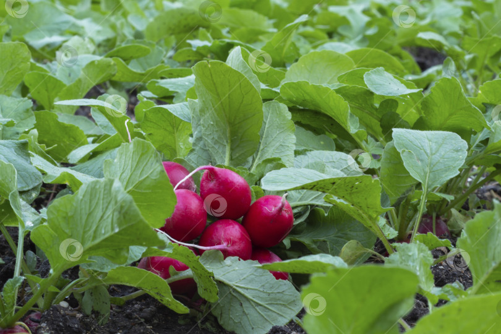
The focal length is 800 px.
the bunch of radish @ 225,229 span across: 7.1 centimeters
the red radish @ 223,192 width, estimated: 2.7 centimeters
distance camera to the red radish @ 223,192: 42.6 centimeters
